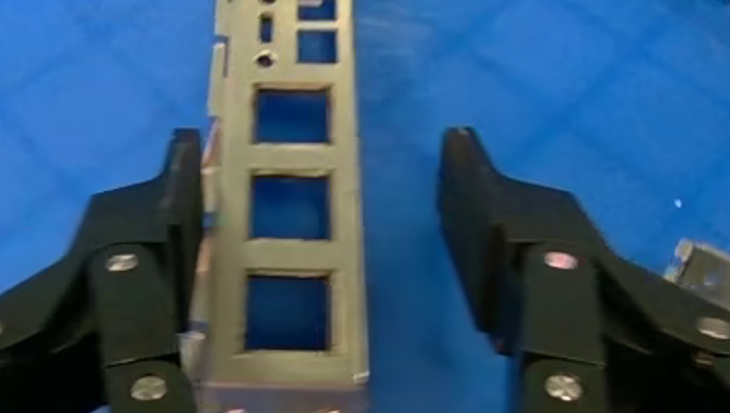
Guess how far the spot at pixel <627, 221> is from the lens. about 7.3 inches
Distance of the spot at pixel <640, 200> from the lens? about 7.4 inches
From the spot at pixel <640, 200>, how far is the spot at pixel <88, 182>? about 4.9 inches
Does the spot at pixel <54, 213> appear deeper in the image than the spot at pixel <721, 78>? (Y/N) N
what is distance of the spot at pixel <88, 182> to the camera about 7.1 inches
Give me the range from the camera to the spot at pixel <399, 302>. about 6.8 inches
